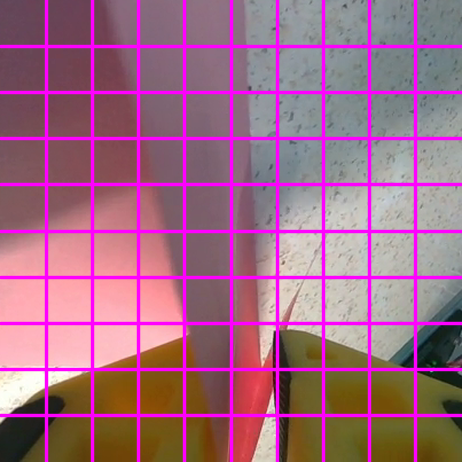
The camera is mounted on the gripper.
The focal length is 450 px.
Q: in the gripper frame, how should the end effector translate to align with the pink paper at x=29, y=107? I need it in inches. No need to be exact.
left: 2, up: 2
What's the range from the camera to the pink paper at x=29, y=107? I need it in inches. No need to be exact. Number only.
4
